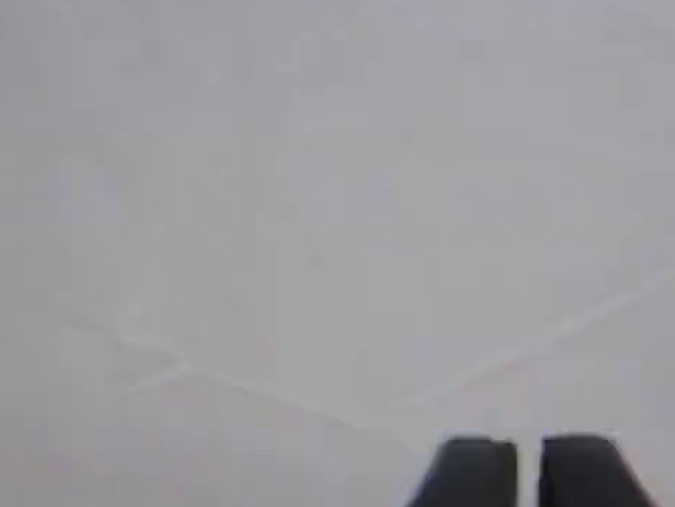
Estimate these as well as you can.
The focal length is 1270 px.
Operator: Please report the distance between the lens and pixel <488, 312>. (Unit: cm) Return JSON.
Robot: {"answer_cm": 67.0}
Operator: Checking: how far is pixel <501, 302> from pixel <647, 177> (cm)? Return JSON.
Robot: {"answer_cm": 10.1}
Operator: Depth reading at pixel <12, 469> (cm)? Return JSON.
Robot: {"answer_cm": 75.5}
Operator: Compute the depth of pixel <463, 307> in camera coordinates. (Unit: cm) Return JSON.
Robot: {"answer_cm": 67.3}
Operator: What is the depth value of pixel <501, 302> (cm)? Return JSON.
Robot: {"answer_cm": 66.8}
